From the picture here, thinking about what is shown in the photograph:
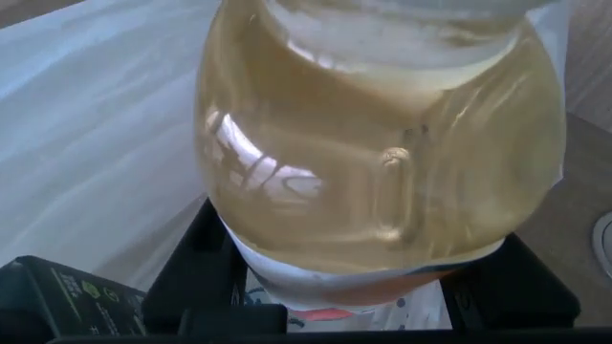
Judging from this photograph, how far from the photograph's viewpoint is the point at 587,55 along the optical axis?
0.717ft

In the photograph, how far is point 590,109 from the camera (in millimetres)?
237

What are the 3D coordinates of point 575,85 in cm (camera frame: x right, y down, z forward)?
(20.6, -6.3, 23.5)

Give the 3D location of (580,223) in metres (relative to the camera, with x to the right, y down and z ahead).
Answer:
(0.186, 0.037, 0.208)

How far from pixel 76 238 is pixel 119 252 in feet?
0.076

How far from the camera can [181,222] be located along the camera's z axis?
7.93 inches

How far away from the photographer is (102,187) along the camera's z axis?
0.178m

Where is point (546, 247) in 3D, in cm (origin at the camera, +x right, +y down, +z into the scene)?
(15.6, 5.2, 19.9)

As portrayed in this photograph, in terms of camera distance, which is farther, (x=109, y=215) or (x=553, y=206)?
(x=553, y=206)

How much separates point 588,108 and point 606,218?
0.285 ft

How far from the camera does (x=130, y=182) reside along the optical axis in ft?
0.605

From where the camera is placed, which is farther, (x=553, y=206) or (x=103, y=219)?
(x=553, y=206)

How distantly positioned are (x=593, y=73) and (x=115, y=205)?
13.10 inches

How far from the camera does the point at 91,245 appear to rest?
6.78 inches

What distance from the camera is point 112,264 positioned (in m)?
0.180

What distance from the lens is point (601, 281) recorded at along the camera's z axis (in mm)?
187

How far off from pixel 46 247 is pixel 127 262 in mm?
40

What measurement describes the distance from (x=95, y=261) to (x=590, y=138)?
35.9 cm

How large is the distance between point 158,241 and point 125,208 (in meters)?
0.028

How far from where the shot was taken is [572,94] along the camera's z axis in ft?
0.786
